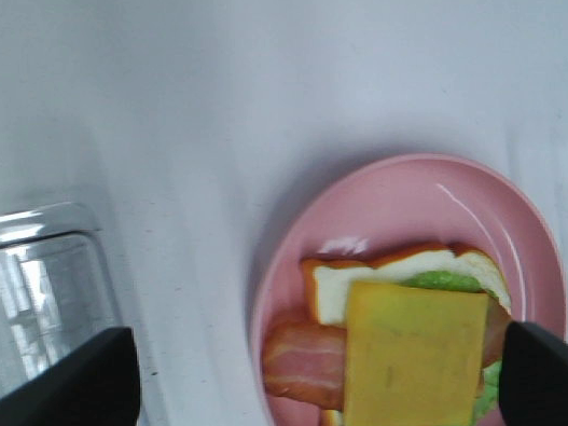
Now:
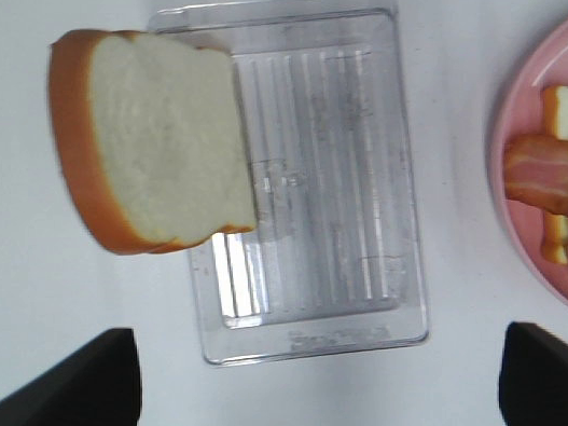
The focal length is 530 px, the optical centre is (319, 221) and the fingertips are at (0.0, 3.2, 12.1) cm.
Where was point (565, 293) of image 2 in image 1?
out of view
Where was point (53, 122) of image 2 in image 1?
out of view
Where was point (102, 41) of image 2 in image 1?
out of view
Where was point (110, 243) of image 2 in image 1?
out of view
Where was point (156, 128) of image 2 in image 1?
out of view
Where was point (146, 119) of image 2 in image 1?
out of view
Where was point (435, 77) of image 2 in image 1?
[176, 260]
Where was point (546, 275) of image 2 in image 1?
out of view
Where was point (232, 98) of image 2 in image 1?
out of view
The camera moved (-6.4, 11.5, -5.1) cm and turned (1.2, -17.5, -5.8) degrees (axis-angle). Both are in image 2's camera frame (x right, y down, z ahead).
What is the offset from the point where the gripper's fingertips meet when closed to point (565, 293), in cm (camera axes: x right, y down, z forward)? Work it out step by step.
Same point in image 1: out of view, so can't triangulate
Depth ≈ 33.2 cm
Right of the camera ≈ 15.2 cm
Down from the camera ≈ 4.5 cm
From the fingertips = (right, down, depth) - fingertips = (15.2, 4.5, 33.2) - (0.0, 3.2, 12.1) = (15.2, 1.3, 21.1) cm
Between the fingers? no
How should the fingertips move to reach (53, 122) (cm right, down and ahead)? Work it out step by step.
Same point in image 1: out of view, so can't triangulate
Depth ≈ 20.1 cm
Right of the camera = (x - centre x) * depth / focal length = (53 - 319) * 20.1 / 530 = -10.1 cm
Down from the camera = (y - centre y) * depth / focal length = (122 - 221) * 20.1 / 530 = -3.8 cm
From the fingertips = (right, down, depth) - fingertips = (-10.1, -3.8, 20.1) - (0.0, 3.2, 12.1) = (-10.1, -7.0, 8.0) cm
Between the fingers? no
